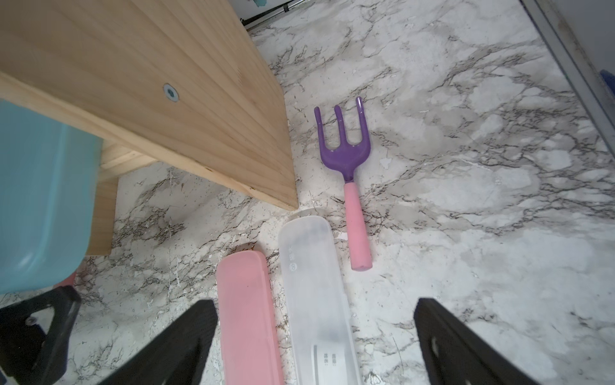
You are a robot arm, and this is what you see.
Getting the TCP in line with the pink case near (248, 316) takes 8.7 centimeters left and 17.9 centimeters down.
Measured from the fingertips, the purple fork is 23.2 centimeters away.
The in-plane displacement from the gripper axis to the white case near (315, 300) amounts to 0.3 centimeters right and 14.7 centimeters down.
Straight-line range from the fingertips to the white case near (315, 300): 19.1 centimeters.
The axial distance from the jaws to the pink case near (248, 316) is 12.5 centimeters.
